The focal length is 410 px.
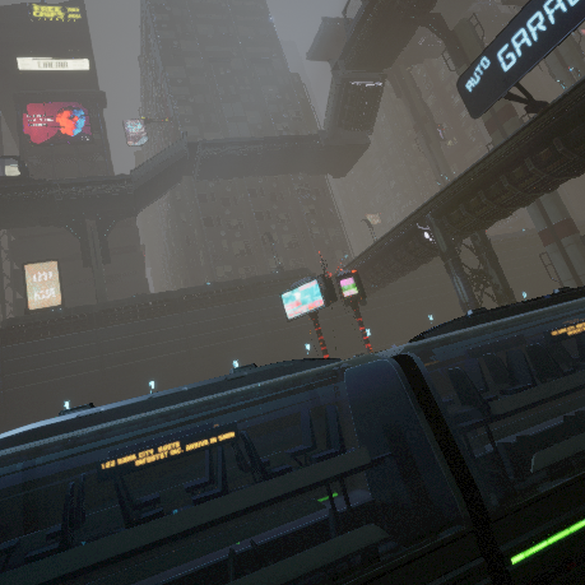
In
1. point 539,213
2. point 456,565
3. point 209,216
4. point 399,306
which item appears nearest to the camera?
point 456,565

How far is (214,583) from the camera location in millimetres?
7376

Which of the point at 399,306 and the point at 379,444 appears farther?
the point at 399,306

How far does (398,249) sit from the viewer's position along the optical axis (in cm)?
2718

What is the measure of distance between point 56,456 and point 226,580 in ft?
66.2

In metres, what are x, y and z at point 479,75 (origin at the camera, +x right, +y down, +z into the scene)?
(7.39, -8.67, 16.38)

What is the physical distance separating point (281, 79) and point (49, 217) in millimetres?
38230

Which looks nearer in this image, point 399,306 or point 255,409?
point 255,409

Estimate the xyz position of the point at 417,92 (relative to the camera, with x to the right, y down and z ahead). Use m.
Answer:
(15.50, -25.27, 51.19)

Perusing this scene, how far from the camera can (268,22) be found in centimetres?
5819

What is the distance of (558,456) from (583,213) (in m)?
73.0

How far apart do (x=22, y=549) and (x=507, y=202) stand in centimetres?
2151

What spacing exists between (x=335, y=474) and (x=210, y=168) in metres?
36.4

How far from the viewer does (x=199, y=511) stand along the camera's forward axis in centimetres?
552

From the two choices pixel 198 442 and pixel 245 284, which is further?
pixel 245 284

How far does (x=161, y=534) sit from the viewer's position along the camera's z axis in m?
5.30

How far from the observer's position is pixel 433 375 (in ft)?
51.3

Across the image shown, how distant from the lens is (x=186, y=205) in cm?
4849

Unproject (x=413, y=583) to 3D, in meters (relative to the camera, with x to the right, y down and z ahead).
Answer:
(1.63, 3.97, 6.01)

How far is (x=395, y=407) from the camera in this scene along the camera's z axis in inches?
295

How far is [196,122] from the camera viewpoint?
47195 millimetres

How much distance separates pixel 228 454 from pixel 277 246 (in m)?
35.2

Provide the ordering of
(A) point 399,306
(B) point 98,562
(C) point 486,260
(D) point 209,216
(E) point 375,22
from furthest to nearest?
(D) point 209,216, (A) point 399,306, (E) point 375,22, (C) point 486,260, (B) point 98,562
